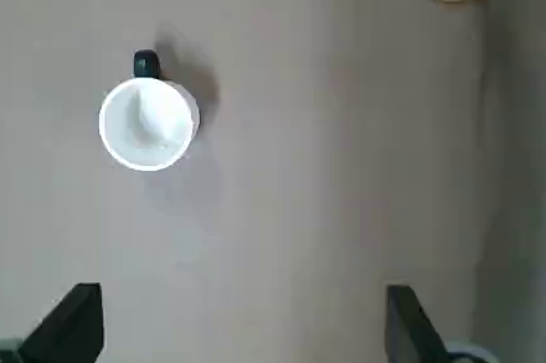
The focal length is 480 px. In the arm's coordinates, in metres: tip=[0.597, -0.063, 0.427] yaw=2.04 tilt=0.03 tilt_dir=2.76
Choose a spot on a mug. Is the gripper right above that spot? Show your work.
Mug: at (148, 113)
Where the gripper would land: (264, 139)
Offset right in the image: about -0.138 m
Offset up in the image: about 0.032 m
Image right, in the arm's axes = (cos(yaw), sin(yaw)) = (cos(2.04), sin(2.04)) = (-0.452, 0.892)
Image up, in the arm's axes = (-sin(yaw), cos(yaw)) = (-0.892, -0.452)
Move = offset right * image right + offset up * image up = -0.138 * (-0.452, 0.892) + 0.032 * (-0.892, -0.452) = (0.034, -0.138) m
New position = tip + move = (0.597, -0.063) + (0.034, -0.138) = (0.631, -0.201) m
Length of the move = sqrt(0.034^2 + (-0.138)^2) = 0.142 m
Lined up (within 0.02 m)? 0.142 >= 0.02, so no
